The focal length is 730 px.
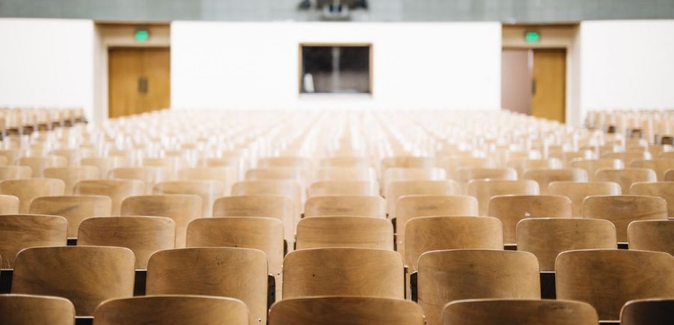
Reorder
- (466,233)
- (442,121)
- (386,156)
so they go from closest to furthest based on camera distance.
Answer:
(466,233), (386,156), (442,121)

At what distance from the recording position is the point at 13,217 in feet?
10.7

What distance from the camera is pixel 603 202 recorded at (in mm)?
3777

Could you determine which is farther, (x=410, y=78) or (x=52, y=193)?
(x=410, y=78)

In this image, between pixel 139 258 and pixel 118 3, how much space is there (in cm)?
1546

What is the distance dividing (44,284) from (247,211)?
1372 millimetres

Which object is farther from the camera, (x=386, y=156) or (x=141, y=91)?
(x=141, y=91)

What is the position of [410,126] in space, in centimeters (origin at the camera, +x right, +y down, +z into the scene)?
(114, -57, 1134)

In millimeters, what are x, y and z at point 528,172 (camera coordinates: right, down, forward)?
(1340, 71, 5102)

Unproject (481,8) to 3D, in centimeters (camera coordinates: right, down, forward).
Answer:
(344, -366, 1736)

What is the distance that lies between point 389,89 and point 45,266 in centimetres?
1557

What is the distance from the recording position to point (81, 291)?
2627 mm

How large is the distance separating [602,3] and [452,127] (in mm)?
9112

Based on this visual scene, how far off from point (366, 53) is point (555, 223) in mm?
14971

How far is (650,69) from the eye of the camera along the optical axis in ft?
57.7

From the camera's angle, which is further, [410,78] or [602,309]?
[410,78]

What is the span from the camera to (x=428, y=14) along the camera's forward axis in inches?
690

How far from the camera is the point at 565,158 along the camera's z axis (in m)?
6.34

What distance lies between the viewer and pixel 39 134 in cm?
888

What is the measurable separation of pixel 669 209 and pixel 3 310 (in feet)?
11.9

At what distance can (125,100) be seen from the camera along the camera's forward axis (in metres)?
19.4

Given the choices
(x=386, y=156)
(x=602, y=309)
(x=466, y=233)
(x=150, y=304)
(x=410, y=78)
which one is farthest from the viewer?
(x=410, y=78)

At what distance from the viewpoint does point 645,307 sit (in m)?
1.97
